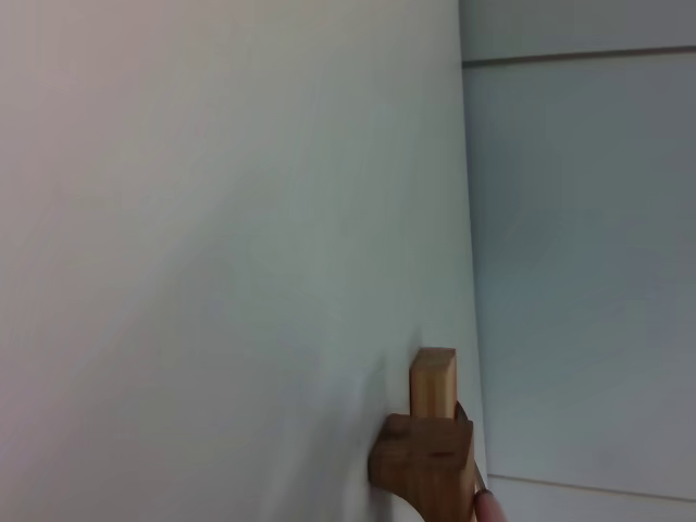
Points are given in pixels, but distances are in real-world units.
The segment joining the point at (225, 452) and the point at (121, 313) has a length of 3.8 cm.
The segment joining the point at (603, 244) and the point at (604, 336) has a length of 8.1 cm.
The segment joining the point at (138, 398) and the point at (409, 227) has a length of 17.8 cm.
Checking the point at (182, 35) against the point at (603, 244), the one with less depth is the point at (182, 35).
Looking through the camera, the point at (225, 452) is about 11.1 cm away.
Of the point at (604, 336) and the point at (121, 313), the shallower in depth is the point at (121, 313).
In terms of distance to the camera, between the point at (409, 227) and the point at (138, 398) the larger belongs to the point at (409, 227).
